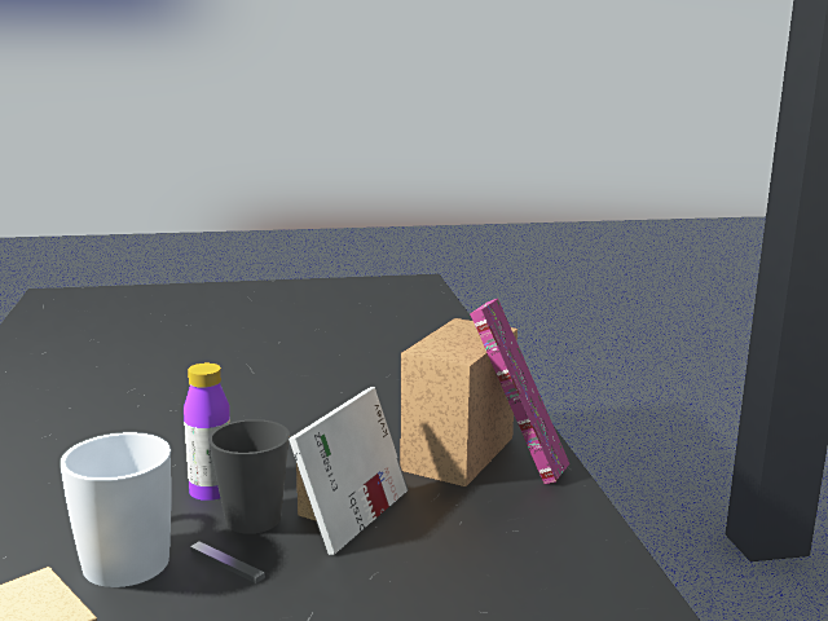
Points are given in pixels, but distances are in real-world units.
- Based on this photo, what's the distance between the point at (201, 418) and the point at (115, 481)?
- Approx. 15.4 centimeters.
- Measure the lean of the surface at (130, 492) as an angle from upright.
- Approx. 2 deg.
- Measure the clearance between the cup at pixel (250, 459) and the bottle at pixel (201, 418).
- Approx. 1.8 centimeters.
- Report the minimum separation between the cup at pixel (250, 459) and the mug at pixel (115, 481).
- Approx. 4.3 centimeters.
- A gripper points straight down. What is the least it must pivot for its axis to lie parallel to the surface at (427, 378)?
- Approx. 0 deg.
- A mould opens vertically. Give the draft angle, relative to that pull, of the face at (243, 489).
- Approx. 7 deg.
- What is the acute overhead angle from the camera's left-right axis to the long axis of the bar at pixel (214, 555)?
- Approx. 36 deg.
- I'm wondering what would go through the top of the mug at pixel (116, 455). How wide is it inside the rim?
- Approx. 7.9 centimeters.
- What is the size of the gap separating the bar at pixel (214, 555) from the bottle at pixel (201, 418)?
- Approx. 8.2 centimeters.
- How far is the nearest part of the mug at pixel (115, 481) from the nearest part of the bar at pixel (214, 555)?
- Approx. 1.8 centimeters.
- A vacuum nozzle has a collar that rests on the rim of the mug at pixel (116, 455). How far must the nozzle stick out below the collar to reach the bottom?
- Approx. 10.0 centimeters.
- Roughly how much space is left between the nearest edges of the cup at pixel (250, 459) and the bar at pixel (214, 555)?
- Approx. 3.5 centimeters.
